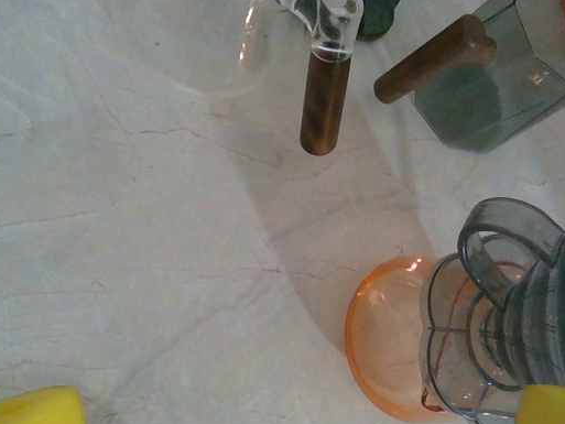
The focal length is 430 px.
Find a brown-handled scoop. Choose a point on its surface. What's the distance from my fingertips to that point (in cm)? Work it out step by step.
Where the fingertips would meet: at (300, 409), depth: about 9.3 cm
Brown-handled scoop: at (463, 43), depth: about 23.2 cm
Ahead = object depth - fingertip depth = 23.2 - 9.3 = 13.9 cm
Right of the fingertips: about 8.9 cm
Down from the fingertips: about -14.5 cm
Distance = sqrt(ahead^2 + right^2 + down^2) = sqrt(13.9^2 + 8.9^2 + (-14.5)^2) = 22.0 cm
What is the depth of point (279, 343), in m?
0.26
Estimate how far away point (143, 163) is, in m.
0.25
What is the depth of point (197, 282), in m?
0.25
